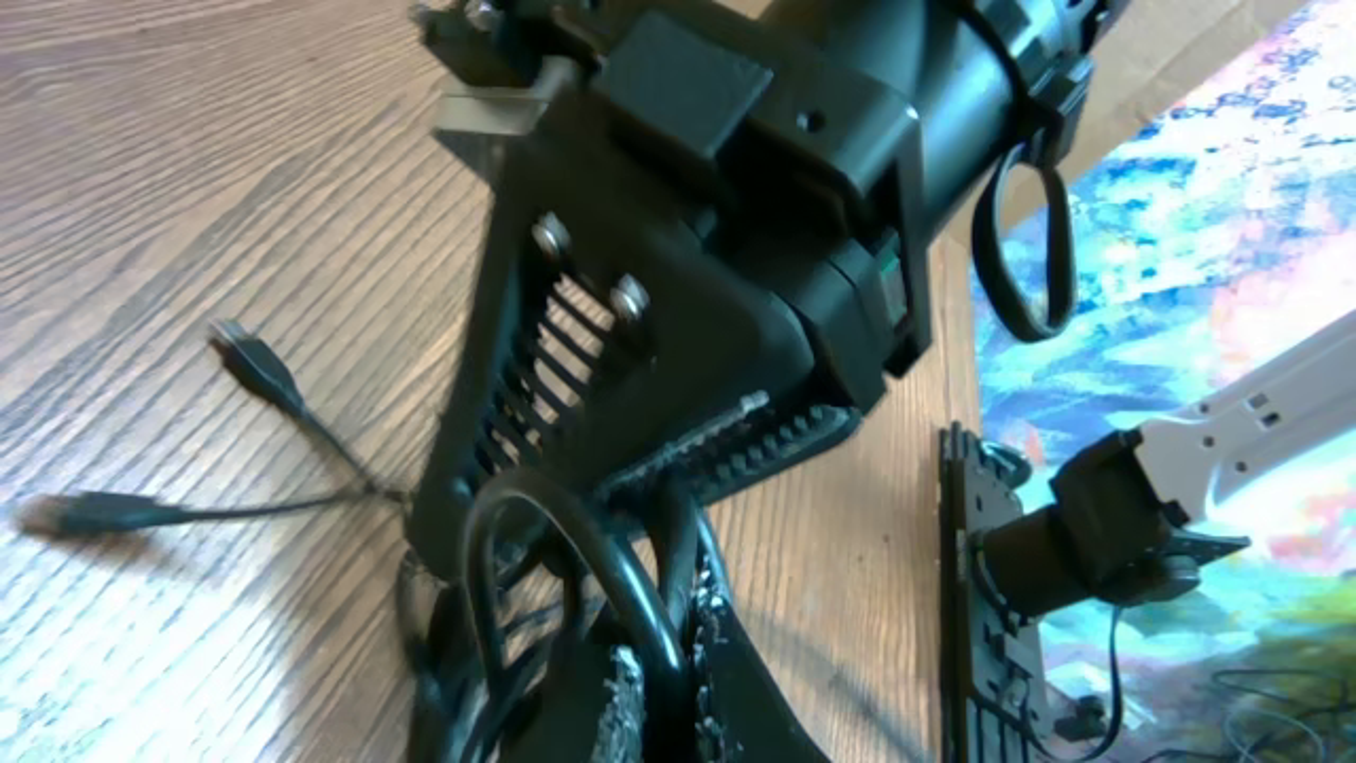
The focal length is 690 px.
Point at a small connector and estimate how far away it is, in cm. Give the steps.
Location: (251, 361)
Endpoints: (212, 326), (306, 411)
Span in pixels = √((306 - 212)² + (411 - 326)²) = 127 px
True span ≈ 5.4 cm
Distance from the camera = focal length · true span / span in pixels = 690 · 5.4 / 127 = 29.3 cm
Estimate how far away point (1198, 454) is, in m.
0.347
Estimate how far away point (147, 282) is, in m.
0.287
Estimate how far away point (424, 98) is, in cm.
45.2
